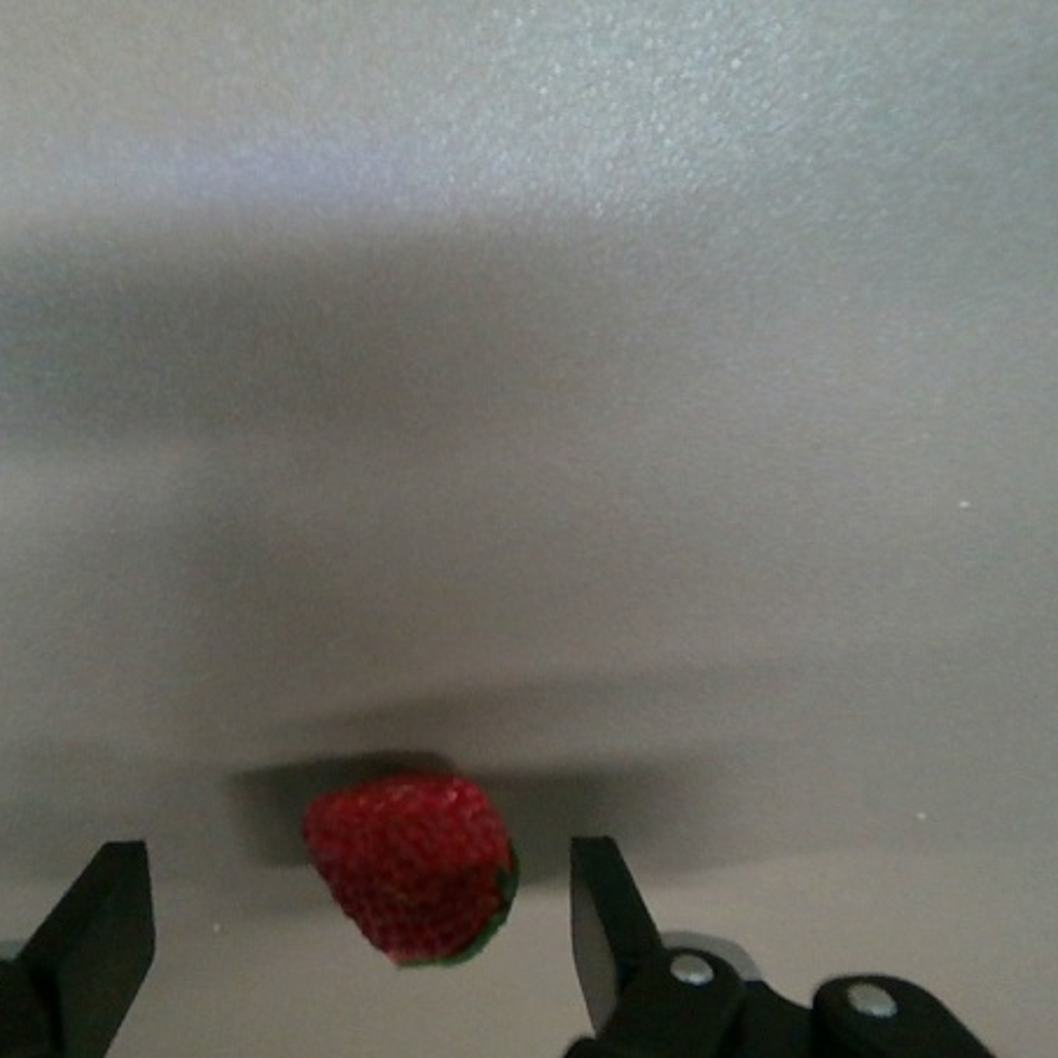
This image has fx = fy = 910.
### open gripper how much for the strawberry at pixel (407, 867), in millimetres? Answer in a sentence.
The strawberry at pixel (407, 867) has a width of 31 mm.

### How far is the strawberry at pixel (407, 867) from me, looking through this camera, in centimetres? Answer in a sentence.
The depth of the strawberry at pixel (407, 867) is 14.7 cm.

